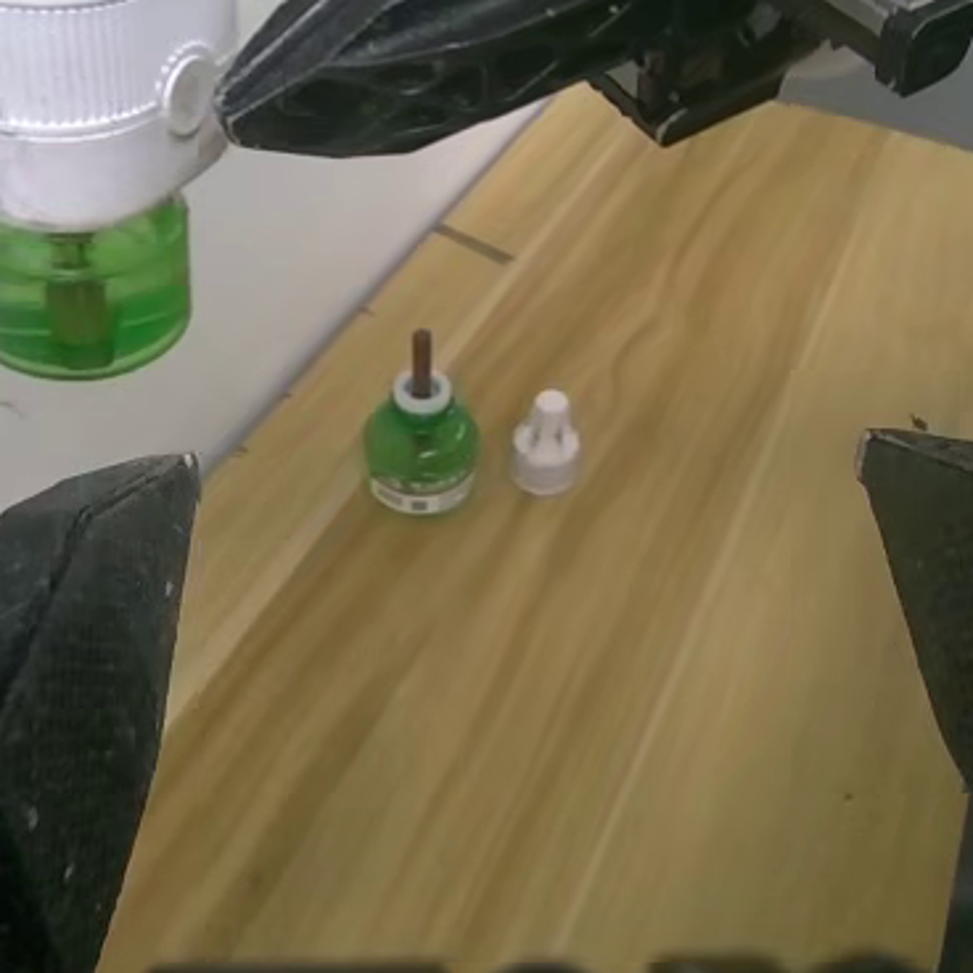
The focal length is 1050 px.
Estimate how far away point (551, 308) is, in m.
0.49
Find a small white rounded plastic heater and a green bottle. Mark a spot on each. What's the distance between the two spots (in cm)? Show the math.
Small white rounded plastic heater: pixel (543, 445), depth ≈ 39.3 cm
Green bottle: pixel (419, 437), depth ≈ 37.6 cm
Gap across the image ≈ 4.6 cm
Depth gap = 39.3 − 37.6 = 1.7 cm
Total distance = √(gap across the image² + depth gap²) = √(4.6² + 1.7²) = 4.9 cm
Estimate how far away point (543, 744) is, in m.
0.35
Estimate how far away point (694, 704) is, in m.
0.36
